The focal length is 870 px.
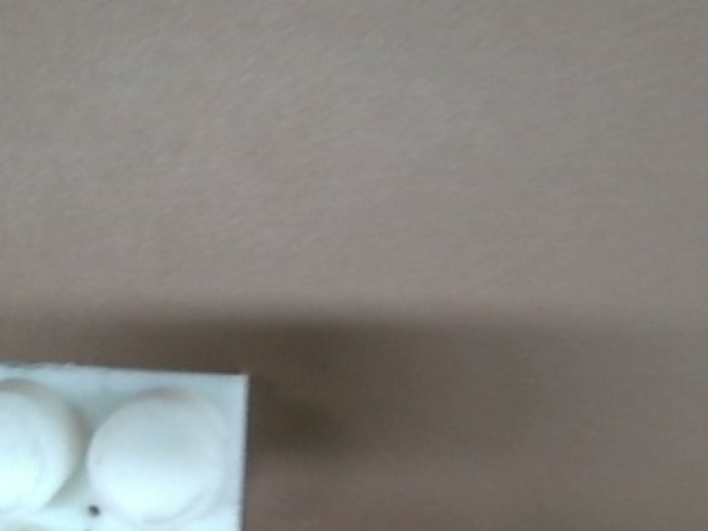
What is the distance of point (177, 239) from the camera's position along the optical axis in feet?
0.592

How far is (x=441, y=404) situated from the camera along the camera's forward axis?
0.607ft

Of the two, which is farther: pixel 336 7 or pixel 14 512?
pixel 336 7

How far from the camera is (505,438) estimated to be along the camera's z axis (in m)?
0.186

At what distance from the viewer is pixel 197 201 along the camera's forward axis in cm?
18.1

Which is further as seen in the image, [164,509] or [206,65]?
[206,65]

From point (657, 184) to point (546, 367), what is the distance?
0.044 meters

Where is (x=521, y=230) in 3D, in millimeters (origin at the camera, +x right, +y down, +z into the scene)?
(34, -7, 186)

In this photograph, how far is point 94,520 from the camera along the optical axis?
0.164m

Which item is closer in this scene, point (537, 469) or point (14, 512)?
point (14, 512)

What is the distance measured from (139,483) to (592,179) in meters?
0.110

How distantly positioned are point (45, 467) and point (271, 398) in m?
0.050

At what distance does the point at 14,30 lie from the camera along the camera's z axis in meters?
0.178

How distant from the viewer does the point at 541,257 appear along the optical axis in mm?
186

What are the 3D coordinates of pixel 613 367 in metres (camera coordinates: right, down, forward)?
(0.055, 0.022, 0.187)

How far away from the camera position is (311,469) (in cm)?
18.3

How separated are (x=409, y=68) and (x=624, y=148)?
0.047 m

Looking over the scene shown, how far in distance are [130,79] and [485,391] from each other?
99 mm

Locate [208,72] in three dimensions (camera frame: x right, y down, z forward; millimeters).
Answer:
(-30, -39, 181)

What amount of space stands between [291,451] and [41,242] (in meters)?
0.069

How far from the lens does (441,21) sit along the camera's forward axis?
18.4cm
